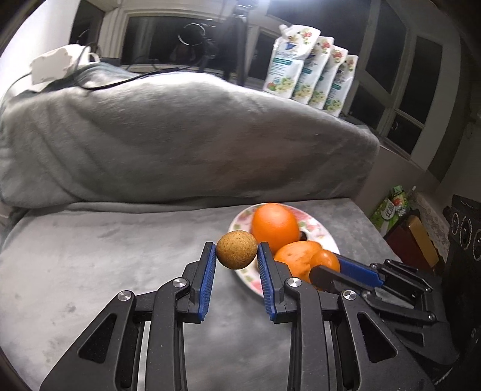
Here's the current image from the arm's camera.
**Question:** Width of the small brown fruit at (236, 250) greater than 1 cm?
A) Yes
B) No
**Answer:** A

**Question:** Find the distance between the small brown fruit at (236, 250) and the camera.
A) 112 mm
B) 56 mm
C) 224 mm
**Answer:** A

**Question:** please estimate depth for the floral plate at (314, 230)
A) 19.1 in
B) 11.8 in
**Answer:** B

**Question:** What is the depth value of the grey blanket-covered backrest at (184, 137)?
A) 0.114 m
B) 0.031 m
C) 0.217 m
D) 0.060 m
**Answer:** C

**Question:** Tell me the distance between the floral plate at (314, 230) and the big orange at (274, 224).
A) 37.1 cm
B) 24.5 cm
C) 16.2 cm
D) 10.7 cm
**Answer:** D

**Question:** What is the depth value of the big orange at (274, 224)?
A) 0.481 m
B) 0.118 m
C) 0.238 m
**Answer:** C

